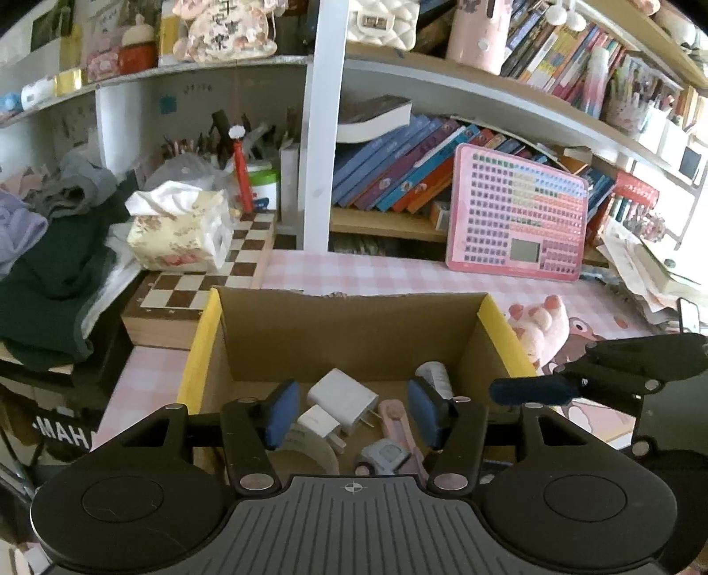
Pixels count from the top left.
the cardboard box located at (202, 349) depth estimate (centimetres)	20.2
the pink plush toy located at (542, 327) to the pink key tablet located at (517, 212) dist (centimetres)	27.6
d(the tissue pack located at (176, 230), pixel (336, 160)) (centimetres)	32.3
